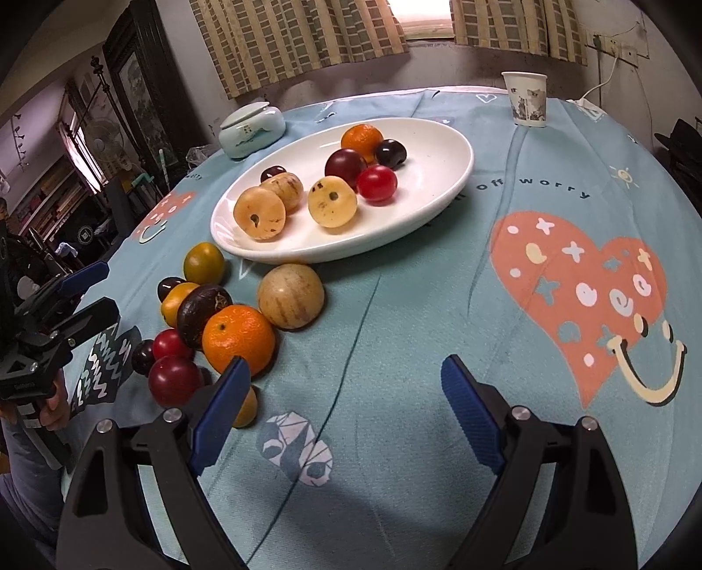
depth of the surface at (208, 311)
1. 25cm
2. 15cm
2
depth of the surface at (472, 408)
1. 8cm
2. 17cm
1
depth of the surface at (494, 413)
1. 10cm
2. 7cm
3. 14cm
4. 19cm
2
